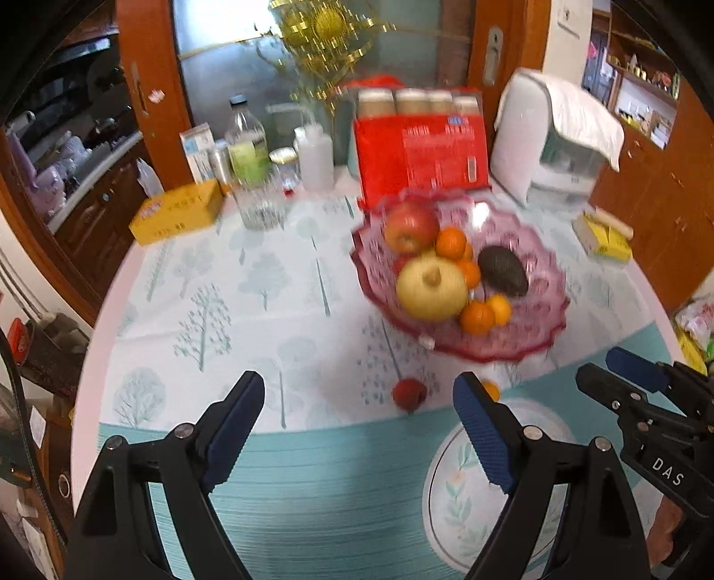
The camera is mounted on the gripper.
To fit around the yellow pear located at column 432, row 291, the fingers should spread 0.070 m.
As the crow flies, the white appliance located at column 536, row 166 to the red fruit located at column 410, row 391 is 0.469 m.
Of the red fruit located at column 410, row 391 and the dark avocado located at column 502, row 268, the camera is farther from the dark avocado.
